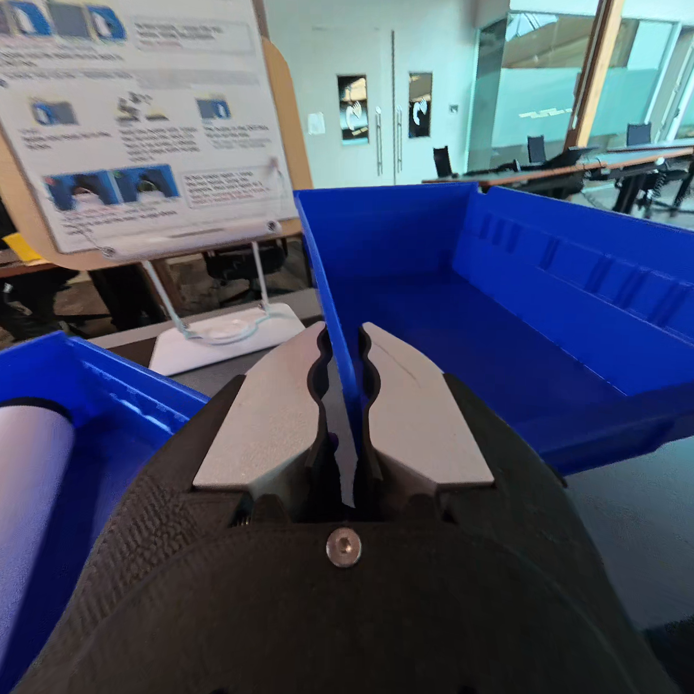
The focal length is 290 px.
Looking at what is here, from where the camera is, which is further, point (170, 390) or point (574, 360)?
point (574, 360)

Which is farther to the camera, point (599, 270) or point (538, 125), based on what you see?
point (538, 125)

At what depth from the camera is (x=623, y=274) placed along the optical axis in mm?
197

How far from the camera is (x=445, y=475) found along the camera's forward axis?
0.065 metres

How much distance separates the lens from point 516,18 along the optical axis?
12.758 feet

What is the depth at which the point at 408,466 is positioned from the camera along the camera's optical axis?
66 millimetres

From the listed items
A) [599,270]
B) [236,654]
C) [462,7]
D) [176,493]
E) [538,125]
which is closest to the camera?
[236,654]

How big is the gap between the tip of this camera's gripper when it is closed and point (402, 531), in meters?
0.102

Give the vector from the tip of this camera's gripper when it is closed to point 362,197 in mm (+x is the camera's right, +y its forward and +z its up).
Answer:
(16, 163, 148)

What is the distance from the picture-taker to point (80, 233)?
1.090ft

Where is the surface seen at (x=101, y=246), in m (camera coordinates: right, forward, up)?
(-0.288, 0.341, 0.118)

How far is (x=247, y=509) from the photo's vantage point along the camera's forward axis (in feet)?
0.200

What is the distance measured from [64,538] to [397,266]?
0.390 m

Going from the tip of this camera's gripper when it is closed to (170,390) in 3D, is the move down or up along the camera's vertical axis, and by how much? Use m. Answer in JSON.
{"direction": "down", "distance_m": 0.040}

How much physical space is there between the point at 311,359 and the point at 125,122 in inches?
16.30

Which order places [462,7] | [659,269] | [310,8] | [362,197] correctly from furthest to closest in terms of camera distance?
1. [462,7]
2. [310,8]
3. [362,197]
4. [659,269]

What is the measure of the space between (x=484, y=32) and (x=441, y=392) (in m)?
6.416

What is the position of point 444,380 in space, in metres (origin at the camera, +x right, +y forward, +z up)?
(0.031, 0.091, -0.011)

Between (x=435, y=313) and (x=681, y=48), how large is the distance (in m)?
7.530

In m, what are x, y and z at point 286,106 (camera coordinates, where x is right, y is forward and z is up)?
(-0.080, 0.385, 0.318)

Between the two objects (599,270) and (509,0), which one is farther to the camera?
(509,0)

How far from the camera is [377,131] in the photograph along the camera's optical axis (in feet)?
14.161

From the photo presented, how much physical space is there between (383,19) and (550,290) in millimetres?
5434

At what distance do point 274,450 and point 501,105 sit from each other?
6015mm

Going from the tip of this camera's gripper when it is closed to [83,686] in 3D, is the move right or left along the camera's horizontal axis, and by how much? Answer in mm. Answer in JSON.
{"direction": "left", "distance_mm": 32}

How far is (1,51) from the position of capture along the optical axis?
28.2cm

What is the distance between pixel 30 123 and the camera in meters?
0.299
